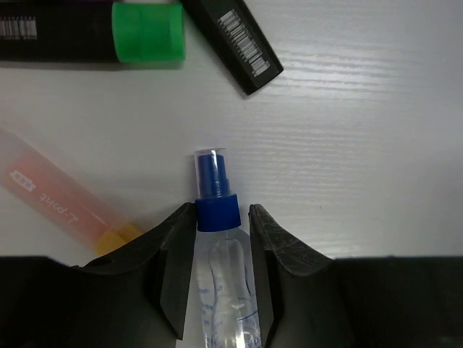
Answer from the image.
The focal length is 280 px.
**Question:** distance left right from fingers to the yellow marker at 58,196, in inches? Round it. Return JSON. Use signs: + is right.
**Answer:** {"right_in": -3}

